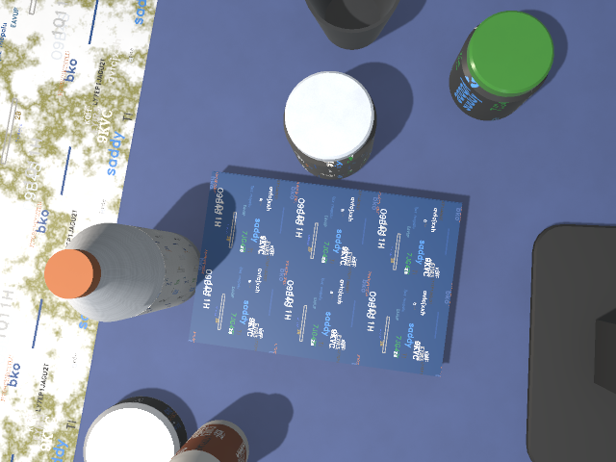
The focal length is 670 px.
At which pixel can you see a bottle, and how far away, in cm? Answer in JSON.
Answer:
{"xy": [123, 271], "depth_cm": 44.0}

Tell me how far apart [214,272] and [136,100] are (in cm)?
103.2

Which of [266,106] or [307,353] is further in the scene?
[266,106]

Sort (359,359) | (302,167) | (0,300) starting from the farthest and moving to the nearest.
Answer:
(0,300)
(302,167)
(359,359)

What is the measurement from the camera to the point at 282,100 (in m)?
0.616

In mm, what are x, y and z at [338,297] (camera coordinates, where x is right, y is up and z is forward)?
(26, -58, 574)

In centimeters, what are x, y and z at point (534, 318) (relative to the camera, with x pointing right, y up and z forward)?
(19.9, -7.6, 58.3)

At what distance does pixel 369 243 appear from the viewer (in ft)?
1.884

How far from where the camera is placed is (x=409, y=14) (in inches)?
24.10

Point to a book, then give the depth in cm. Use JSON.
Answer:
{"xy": [325, 272], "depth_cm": 57.6}

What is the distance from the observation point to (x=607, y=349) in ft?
1.801

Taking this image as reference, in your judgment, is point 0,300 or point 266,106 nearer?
point 266,106

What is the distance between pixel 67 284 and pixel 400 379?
31.5 centimetres

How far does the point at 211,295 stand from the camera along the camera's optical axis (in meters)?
0.581

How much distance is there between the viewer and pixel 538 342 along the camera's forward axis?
58.2 cm

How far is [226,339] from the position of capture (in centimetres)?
57.9

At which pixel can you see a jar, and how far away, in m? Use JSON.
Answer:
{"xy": [500, 64], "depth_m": 0.510}

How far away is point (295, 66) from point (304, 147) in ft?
0.475

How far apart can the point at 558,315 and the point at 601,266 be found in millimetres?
57

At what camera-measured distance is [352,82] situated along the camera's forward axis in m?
0.503
